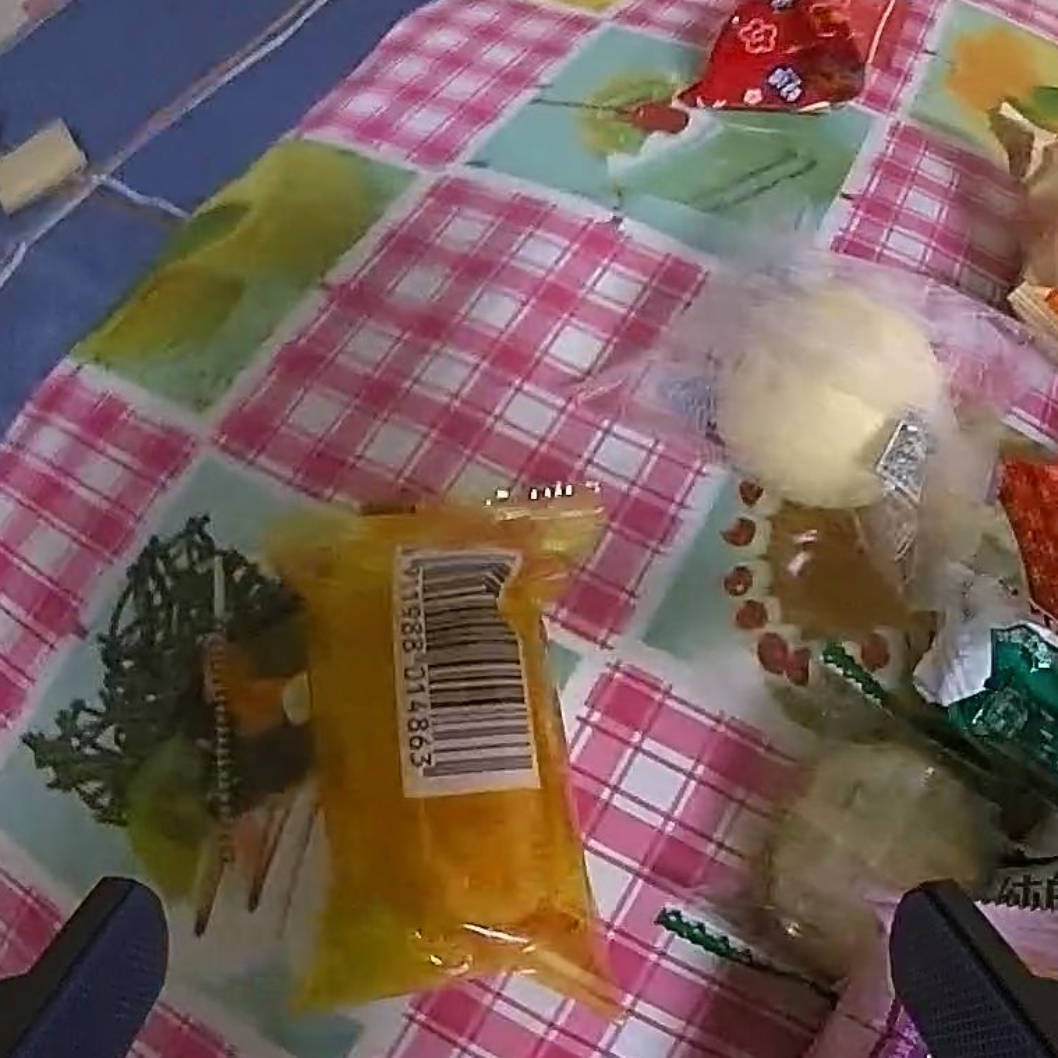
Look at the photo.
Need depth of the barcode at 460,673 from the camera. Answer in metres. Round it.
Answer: 0.15m, roughly.
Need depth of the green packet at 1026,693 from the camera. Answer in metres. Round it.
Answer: 0.14m, roughly.
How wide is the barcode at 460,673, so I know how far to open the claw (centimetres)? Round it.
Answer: Roughly 2cm.
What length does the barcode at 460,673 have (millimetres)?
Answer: Somewhere around 43mm.
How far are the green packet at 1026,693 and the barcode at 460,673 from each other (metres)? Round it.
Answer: Roughly 0.10m in a straight line.
